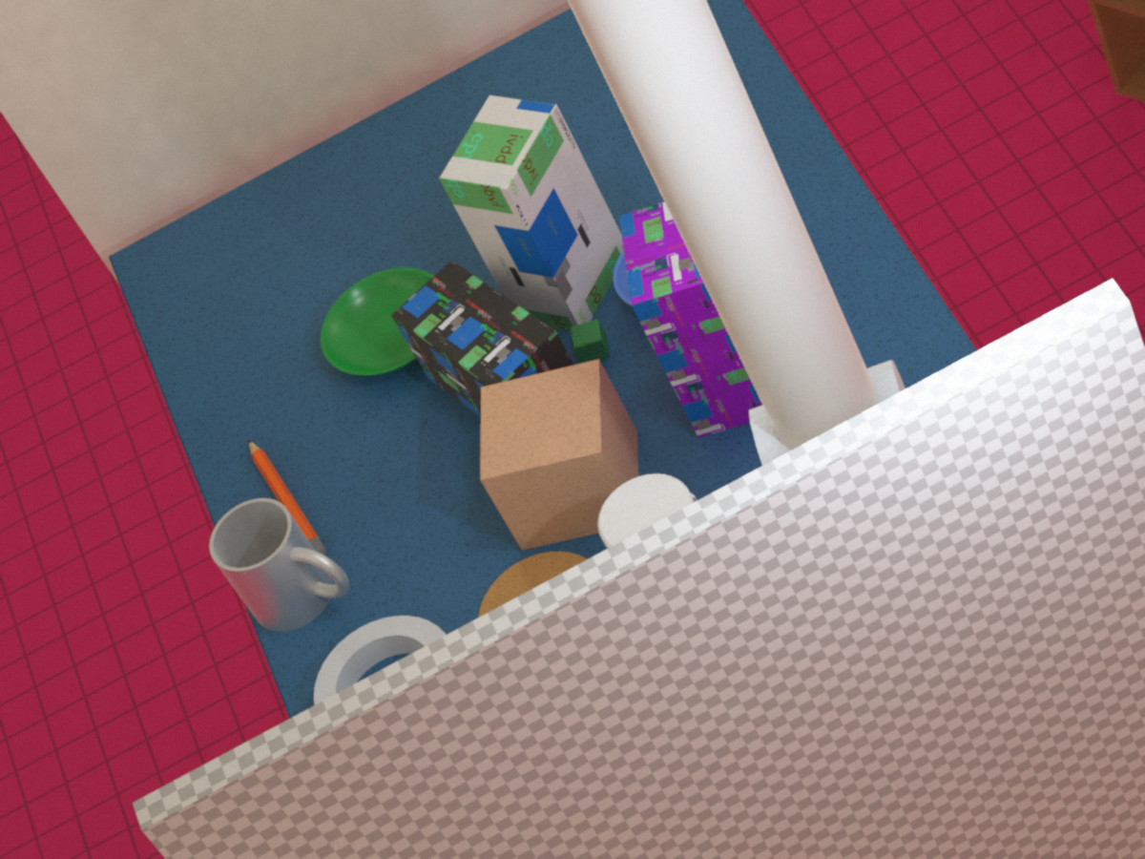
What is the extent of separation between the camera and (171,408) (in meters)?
2.649

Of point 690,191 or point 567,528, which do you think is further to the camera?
point 567,528

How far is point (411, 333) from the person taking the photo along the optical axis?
8.207ft

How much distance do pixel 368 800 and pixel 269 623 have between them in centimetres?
68.4

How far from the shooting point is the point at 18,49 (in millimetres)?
2652

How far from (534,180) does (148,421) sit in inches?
59.71

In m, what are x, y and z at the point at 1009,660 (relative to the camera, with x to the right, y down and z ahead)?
(0.255, 0.135, 1.901)

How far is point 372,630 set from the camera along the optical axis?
2399 millimetres

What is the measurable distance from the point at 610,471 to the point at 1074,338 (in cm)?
67.3

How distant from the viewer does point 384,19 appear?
2.760 m

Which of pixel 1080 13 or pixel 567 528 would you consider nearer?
pixel 567 528

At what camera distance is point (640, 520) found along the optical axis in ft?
7.327

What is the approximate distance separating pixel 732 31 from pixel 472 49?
9.74 inches

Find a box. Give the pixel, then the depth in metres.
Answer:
[474,336], 2.465 metres

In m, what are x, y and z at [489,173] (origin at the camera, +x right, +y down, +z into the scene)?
(-0.062, -0.191, 2.433)

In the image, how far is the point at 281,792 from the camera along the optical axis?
5.759 feet

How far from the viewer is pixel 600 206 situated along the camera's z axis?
2.533 m

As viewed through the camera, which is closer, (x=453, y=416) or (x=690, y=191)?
(x=690, y=191)
